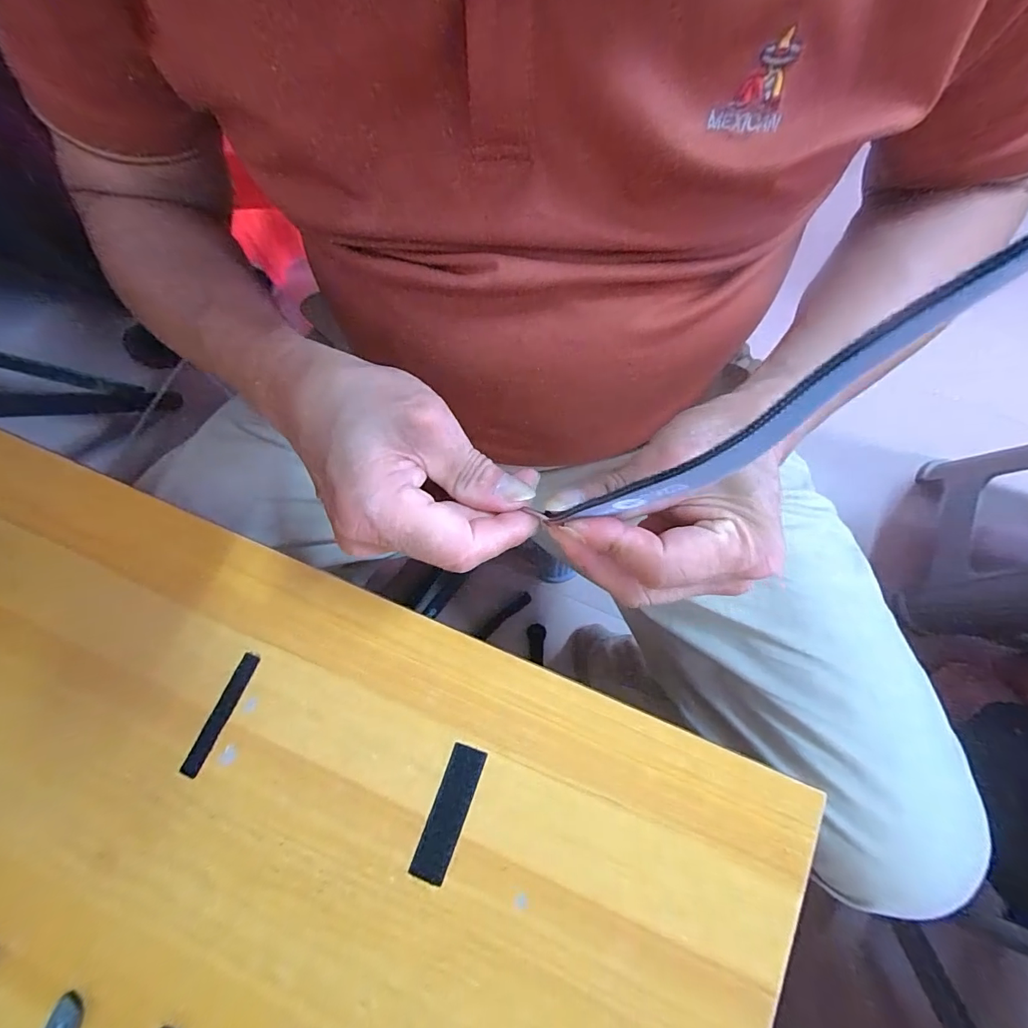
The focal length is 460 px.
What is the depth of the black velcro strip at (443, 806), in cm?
25.3
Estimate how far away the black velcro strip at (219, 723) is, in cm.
26.5
